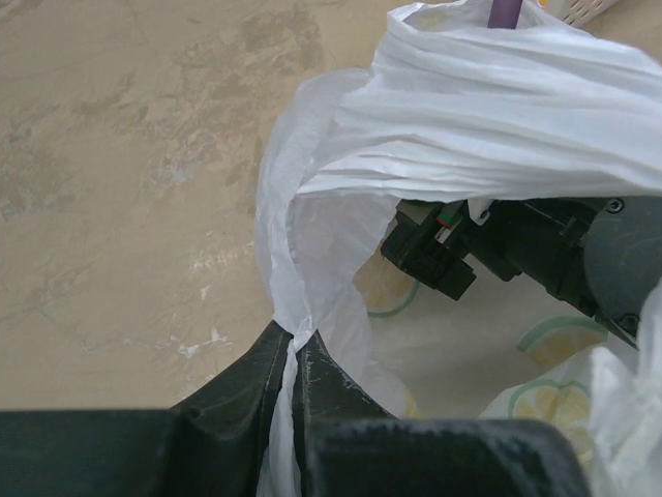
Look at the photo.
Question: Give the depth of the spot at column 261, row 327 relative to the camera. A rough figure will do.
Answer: Roughly 36 cm

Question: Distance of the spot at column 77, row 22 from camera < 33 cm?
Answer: No

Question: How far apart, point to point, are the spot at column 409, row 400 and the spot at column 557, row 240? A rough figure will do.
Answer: Roughly 17 cm

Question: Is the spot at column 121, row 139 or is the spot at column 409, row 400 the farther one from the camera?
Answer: The spot at column 121, row 139

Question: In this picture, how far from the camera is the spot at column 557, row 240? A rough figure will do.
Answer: Roughly 20 cm

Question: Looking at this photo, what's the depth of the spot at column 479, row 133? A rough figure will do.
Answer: Roughly 15 cm

